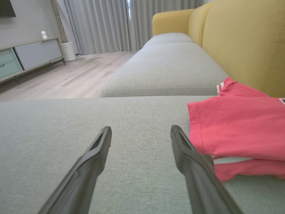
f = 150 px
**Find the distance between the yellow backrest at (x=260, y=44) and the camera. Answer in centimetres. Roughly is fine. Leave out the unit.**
46

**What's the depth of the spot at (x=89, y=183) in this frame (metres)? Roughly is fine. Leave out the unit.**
0.07

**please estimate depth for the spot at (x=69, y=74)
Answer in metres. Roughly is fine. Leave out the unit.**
2.20

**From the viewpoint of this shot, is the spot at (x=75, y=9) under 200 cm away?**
No

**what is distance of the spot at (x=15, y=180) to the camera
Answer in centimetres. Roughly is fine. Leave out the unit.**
19

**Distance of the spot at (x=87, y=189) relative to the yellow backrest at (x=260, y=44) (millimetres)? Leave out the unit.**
600

